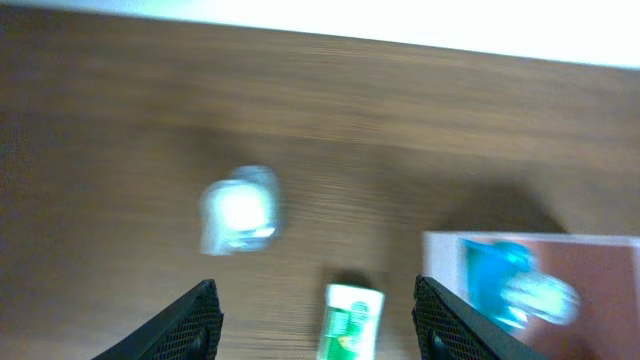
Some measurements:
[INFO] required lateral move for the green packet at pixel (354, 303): right
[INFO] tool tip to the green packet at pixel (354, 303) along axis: 19.9 cm
